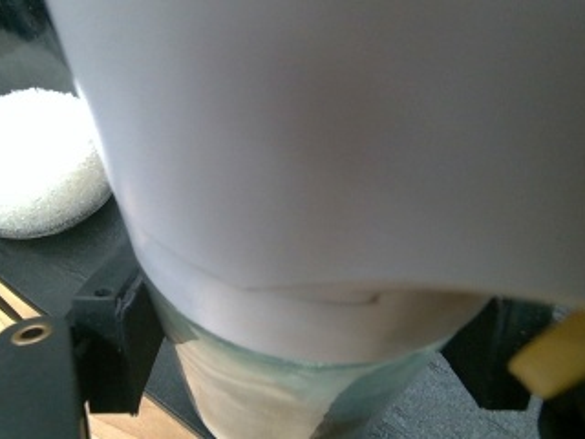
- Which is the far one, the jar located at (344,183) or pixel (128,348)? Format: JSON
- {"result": "pixel (128,348)"}
